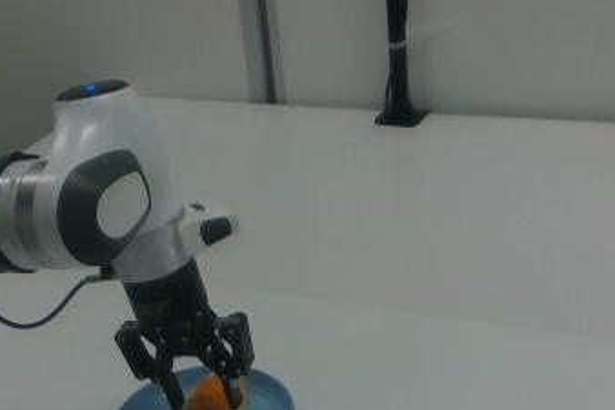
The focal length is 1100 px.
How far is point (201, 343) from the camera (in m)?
1.09
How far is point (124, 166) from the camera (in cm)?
93.6
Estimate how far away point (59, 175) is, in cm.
90.6
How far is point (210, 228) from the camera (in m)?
1.04
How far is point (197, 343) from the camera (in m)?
1.08
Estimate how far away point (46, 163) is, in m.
0.92
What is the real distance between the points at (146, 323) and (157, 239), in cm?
9.5
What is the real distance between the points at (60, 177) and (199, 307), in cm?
21.8
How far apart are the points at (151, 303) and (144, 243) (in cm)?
6.7
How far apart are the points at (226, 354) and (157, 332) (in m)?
0.07
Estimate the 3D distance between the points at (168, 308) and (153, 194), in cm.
11.5
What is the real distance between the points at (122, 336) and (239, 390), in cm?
13.0
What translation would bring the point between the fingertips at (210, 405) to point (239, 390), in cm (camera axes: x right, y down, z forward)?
3.0, -1.7, -3.5
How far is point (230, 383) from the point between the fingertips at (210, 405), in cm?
4.9
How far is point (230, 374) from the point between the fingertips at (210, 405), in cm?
6.4
